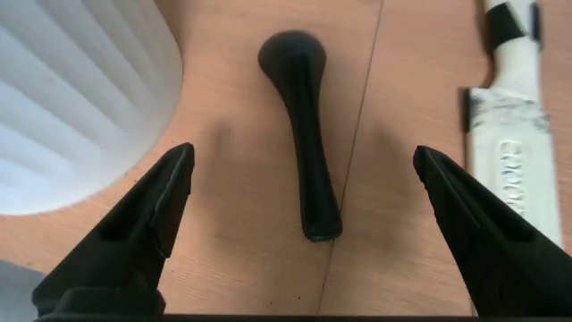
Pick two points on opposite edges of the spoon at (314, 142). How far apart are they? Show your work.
Physical size ~ 14.4 cm
Edge pixels: (285, 31), (339, 236)
Size in the image = sqrt((339 - 285)**2 + (236 - 31)**2) = 212 px
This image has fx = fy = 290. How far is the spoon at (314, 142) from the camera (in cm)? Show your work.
Depth = focal length * physical size / size in the image = 290 * 14.4 / 212 = 19.7 cm
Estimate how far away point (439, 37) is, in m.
0.234
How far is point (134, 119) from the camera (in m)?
0.169
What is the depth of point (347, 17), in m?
0.232
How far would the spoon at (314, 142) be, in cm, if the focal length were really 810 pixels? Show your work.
Depth = focal length * physical size / size in the image = 810 * 14.4 / 212 = 55.0 cm
